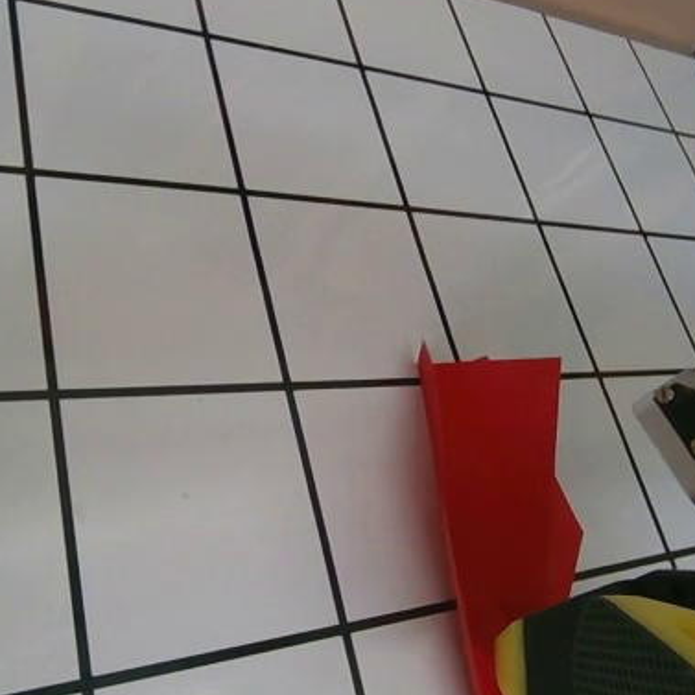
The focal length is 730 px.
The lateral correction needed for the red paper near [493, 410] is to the right.
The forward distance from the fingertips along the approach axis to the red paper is twenty-one centimetres.
